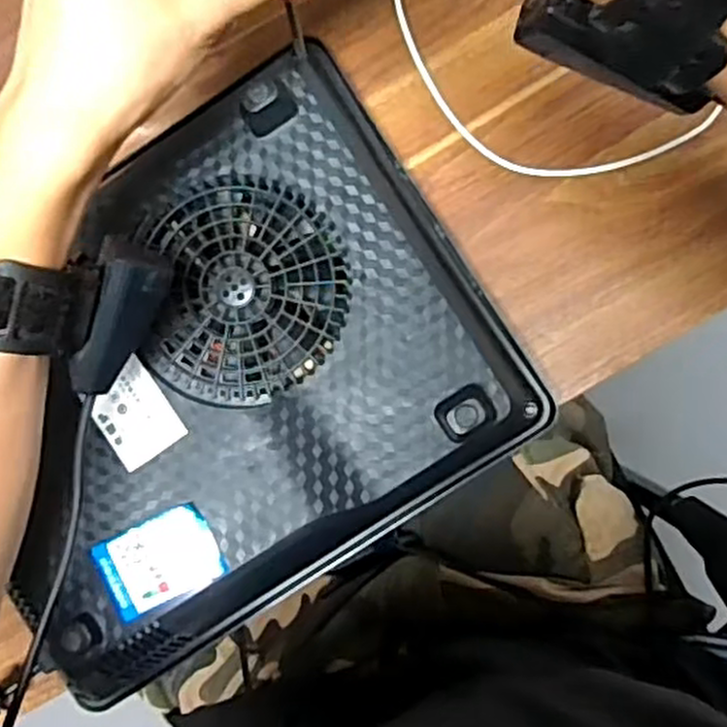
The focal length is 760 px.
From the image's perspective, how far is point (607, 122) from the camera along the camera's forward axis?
0.455 meters

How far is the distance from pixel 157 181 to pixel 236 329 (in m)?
0.096

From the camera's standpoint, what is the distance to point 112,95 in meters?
0.288

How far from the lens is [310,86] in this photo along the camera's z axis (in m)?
0.433

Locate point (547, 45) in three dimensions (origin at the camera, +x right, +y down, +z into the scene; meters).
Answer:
(0.065, -0.112, 0.268)

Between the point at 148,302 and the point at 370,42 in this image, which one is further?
the point at 370,42

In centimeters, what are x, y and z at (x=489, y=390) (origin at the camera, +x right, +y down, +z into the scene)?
(7.1, 1.5, 42.0)

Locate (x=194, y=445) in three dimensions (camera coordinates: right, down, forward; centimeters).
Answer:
(-9.4, 4.6, 42.7)

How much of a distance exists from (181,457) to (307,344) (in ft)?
0.312

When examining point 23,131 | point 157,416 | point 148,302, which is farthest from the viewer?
point 157,416

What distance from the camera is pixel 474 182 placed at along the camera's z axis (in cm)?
45.9

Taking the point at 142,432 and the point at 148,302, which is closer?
the point at 148,302

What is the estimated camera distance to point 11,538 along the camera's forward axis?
33.3cm

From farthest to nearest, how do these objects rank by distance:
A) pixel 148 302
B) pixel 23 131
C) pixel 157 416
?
pixel 157 416 → pixel 148 302 → pixel 23 131

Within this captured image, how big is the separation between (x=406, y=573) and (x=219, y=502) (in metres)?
0.264

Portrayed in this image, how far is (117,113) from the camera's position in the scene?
29.1 centimetres

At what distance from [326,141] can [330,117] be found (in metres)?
0.013

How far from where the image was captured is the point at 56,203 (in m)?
0.294

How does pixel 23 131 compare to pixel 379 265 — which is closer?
pixel 23 131

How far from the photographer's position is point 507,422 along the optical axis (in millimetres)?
421

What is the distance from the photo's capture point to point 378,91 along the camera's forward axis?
0.468 m

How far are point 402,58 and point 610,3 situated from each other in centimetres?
27.1

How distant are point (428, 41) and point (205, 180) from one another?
0.162 metres
